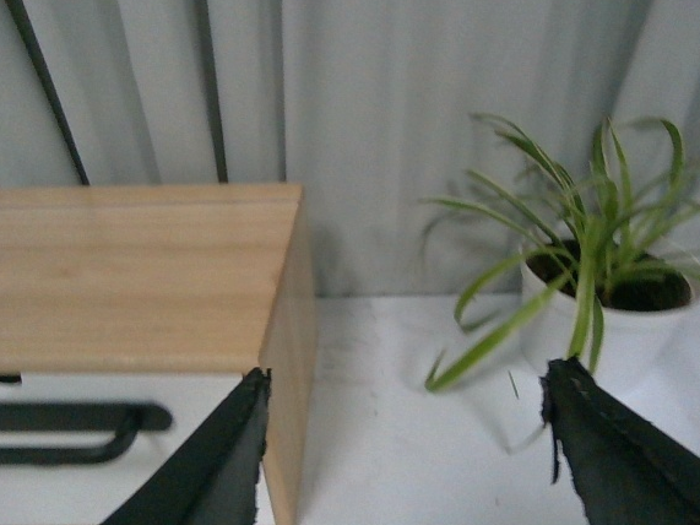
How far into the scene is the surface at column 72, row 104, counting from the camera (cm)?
50.1 centimetres
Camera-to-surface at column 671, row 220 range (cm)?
48.9 centimetres
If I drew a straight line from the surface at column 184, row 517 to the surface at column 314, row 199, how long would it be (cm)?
53.1 centimetres
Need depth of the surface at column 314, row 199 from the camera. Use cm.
58.2 centimetres
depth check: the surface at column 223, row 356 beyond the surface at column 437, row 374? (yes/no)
No
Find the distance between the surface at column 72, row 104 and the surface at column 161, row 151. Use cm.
9.6 centimetres
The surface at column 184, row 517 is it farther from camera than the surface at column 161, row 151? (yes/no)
No
